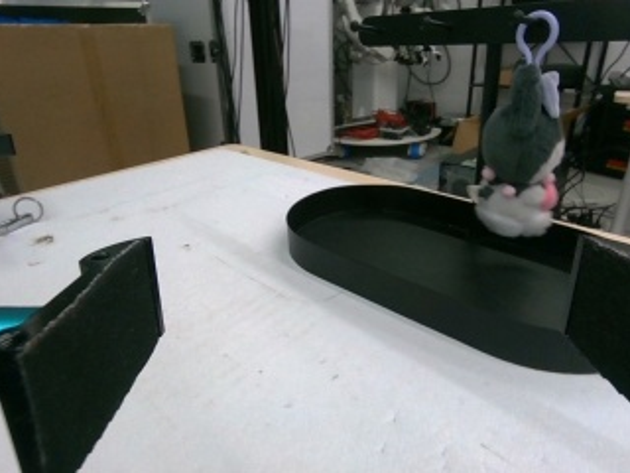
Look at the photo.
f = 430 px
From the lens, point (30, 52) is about 1.6m away.
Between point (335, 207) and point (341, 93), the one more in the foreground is point (335, 207).
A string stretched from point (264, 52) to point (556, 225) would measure 1.3m.
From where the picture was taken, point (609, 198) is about 2.2m away.
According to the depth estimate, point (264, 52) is 1.4m from the camera.
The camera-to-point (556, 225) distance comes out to 0.4m.
